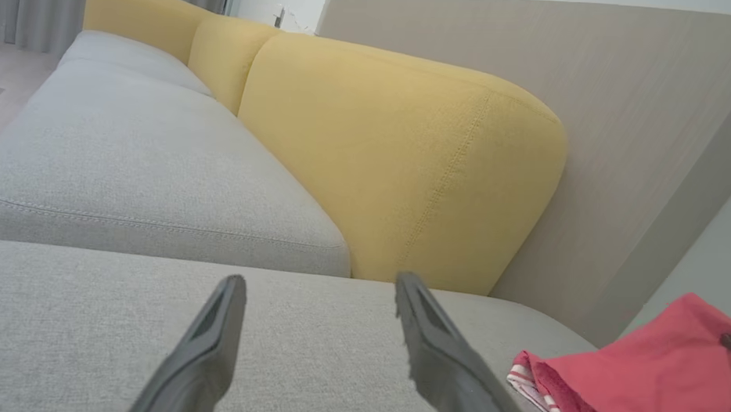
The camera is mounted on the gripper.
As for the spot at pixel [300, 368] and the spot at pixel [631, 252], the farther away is the spot at pixel [631, 252].
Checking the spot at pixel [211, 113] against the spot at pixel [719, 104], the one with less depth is the spot at pixel [719, 104].
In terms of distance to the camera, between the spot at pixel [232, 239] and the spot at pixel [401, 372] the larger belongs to the spot at pixel [232, 239].
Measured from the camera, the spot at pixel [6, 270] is 23.3 cm away.
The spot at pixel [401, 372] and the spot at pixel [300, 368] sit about 9.0 cm from each other.
